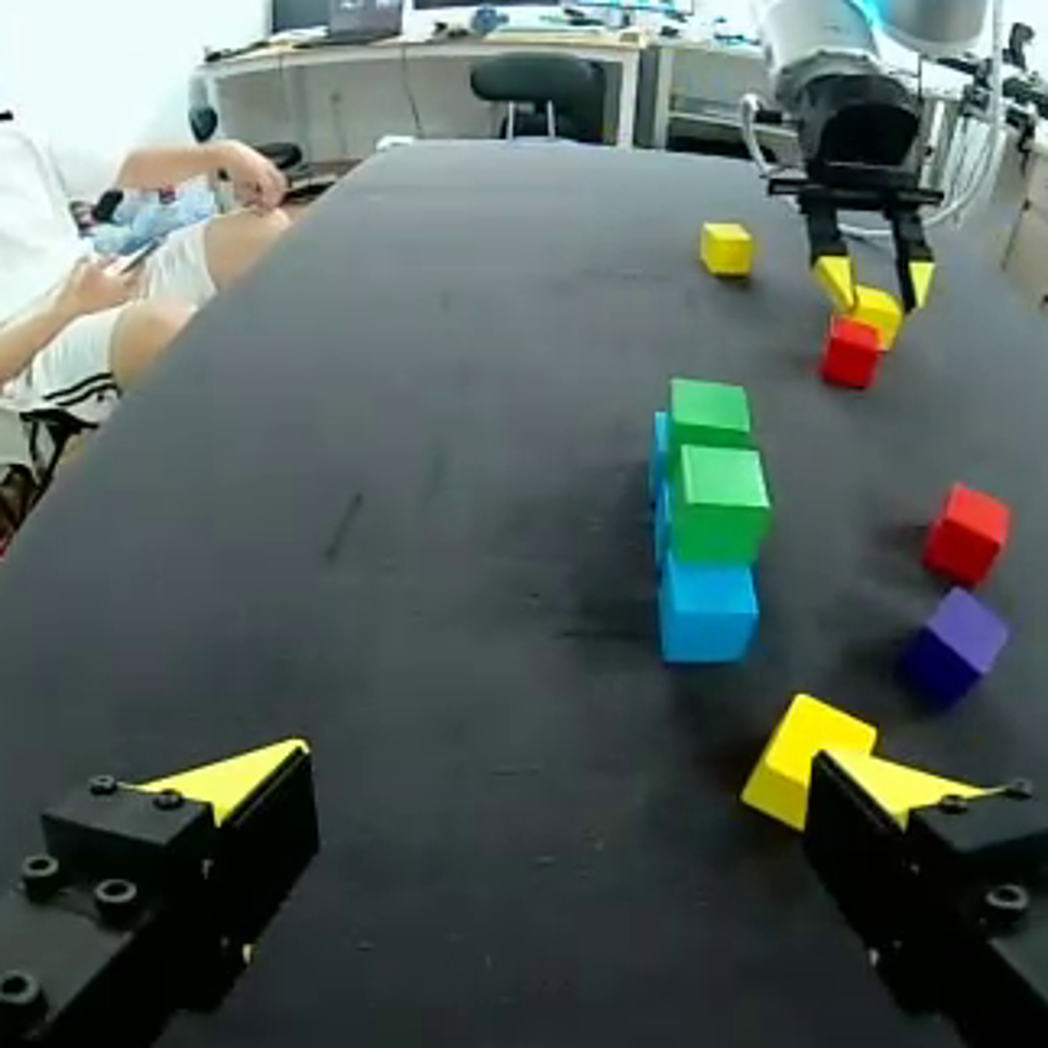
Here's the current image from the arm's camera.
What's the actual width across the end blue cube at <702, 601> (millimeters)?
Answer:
Side to side, the width of the end blue cube at <702, 601> is about 34 mm.
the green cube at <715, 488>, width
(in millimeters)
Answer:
A gripper closing on the green cube at <715, 488> needs an opening of about 33 mm.
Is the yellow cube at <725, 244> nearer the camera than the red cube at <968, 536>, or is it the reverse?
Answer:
Between the yellow cube at <725, 244> and the red cube at <968, 536>, the one that comes first in depth is the red cube.
